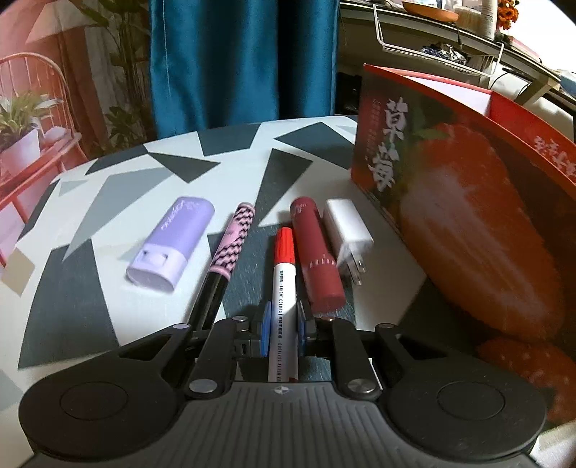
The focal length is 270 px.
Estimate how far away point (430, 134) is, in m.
0.145
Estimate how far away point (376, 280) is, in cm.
18.1
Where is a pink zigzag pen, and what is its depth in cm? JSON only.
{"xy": [230, 252], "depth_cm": 18.3}
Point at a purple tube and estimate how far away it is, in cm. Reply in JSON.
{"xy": [173, 245], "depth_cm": 17.5}
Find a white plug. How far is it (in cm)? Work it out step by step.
Location: (347, 234)
Edge pixels: (332, 245), (370, 234)
Size in pixels = √((370 - 332)² + (245 - 234)²) = 40 px
Actual size ≈ 2.6 cm
Depth = focal length × actual size / size in pixels = 270 × 2.6 / 40 = 17.6 cm
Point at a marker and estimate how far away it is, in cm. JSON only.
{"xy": [284, 288], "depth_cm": 15.0}
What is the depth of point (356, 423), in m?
0.046
